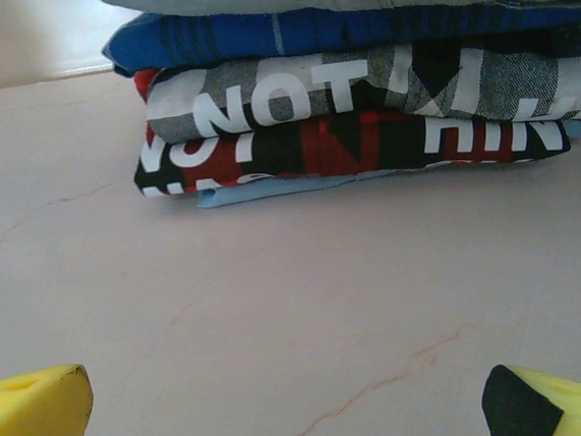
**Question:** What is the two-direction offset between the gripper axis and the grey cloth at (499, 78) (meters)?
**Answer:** 0.110 m to the right and 0.057 m up.

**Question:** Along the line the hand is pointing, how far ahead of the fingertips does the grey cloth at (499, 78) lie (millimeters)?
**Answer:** Around 155 mm.

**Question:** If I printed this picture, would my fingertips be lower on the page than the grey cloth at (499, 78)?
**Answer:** Yes.

